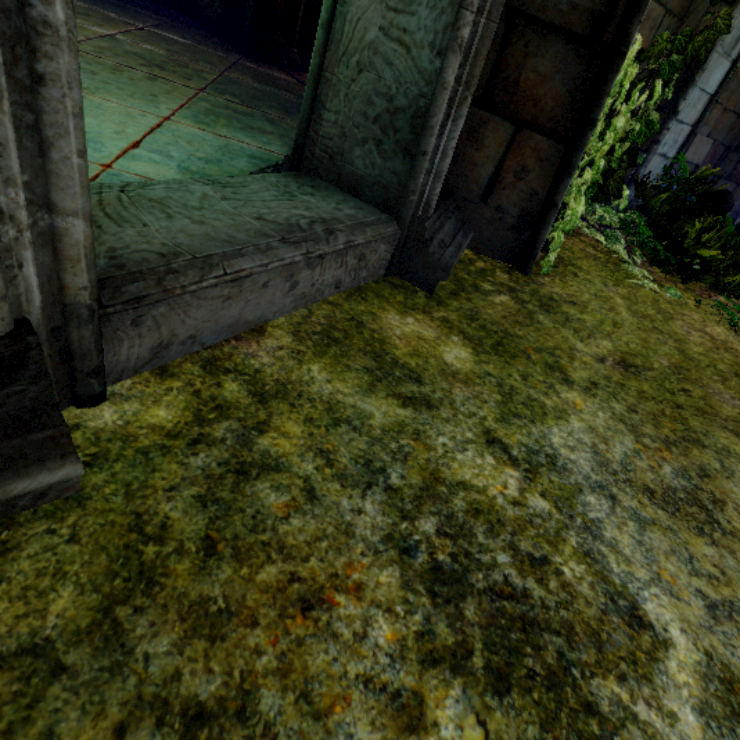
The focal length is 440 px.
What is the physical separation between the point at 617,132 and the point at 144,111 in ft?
10.5

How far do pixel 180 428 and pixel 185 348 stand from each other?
1.09 feet

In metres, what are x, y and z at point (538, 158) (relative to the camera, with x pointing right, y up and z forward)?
(1.08, 1.36, 2.77)

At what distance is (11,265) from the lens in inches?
36.8

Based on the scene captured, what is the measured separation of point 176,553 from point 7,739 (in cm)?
39

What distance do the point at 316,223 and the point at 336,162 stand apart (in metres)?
0.59

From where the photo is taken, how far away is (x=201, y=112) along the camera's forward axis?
3.51 m

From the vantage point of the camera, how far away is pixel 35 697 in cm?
83

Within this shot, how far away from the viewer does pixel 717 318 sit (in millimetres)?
3467

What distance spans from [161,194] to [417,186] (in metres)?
1.20

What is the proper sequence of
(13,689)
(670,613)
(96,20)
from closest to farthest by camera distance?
(13,689) < (670,613) < (96,20)

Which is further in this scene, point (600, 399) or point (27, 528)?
point (600, 399)

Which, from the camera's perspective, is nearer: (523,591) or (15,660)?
(15,660)

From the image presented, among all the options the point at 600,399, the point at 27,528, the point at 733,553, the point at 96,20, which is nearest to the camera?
the point at 27,528

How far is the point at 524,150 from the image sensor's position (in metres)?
2.76

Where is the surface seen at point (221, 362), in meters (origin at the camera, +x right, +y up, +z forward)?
(-0.54, 0.03, 1.61)

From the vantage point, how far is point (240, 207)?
73.3 inches

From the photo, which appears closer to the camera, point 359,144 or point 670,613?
point 670,613

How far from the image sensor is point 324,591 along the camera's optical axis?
113 centimetres

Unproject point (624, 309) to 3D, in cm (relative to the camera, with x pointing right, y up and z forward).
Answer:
(177, 43, 305)

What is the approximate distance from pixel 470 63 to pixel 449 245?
0.93 metres

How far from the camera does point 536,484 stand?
1.65 meters

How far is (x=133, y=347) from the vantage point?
1.36 m
